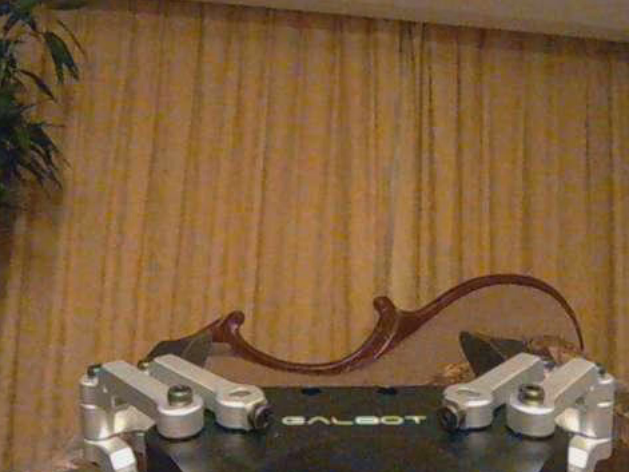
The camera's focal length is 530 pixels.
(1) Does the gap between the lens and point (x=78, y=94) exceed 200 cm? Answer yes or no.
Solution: Yes
